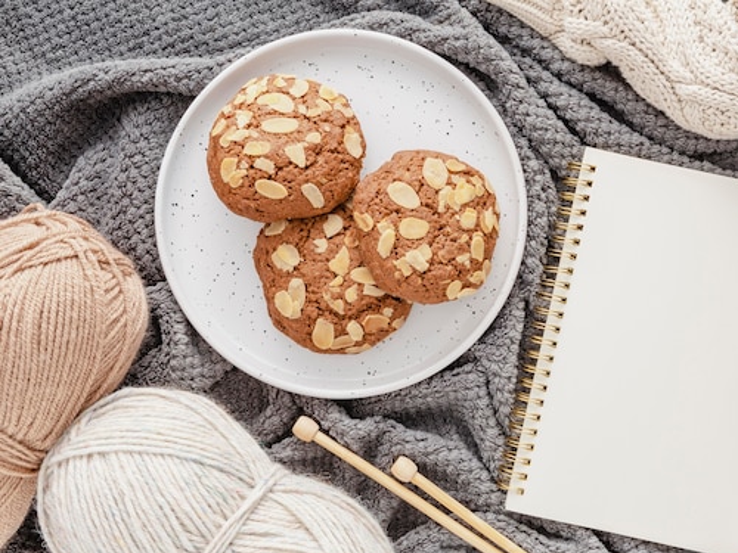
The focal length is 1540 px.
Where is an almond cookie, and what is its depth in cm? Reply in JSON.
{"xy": [285, 149], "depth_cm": 82.1}
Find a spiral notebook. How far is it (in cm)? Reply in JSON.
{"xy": [663, 354], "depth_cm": 89.1}
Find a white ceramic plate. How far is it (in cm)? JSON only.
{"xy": [388, 124], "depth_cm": 88.3}
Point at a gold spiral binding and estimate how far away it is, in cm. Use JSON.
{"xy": [545, 331], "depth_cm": 89.4}
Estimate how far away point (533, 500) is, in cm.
89.1
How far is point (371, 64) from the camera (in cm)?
88.4
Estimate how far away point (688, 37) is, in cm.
86.1
